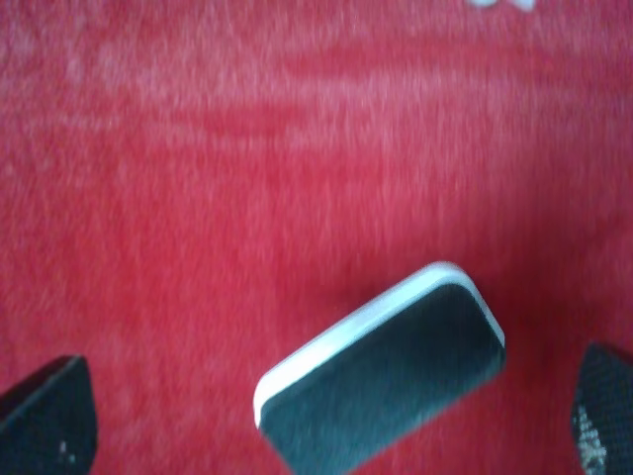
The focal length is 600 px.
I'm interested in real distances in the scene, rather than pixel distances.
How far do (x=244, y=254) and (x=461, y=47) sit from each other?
146 millimetres

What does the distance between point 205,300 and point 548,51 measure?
0.209 meters

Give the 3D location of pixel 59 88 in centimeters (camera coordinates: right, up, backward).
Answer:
(-12.0, 7.0, -27.7)

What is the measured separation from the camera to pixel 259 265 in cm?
30.7

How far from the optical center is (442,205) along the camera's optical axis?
30.8 cm

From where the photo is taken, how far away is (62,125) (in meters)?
0.281

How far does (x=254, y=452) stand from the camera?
334mm

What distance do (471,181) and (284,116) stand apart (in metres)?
0.100

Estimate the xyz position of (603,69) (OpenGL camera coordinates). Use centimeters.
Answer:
(13.9, 8.4, -29.7)

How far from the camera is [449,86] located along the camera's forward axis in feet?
0.959

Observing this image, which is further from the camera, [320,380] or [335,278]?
[335,278]

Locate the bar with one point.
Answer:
(524, 3)

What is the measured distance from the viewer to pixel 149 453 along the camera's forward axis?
113 mm

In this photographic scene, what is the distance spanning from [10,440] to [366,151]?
0.235m

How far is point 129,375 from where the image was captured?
0.107 m

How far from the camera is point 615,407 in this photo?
9.4 cm

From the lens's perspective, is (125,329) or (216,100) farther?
(125,329)

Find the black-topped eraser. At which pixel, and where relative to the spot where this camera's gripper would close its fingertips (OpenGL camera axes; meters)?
[386,376], offset (0.028, -0.036, -0.171)

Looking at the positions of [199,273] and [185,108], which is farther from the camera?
[199,273]
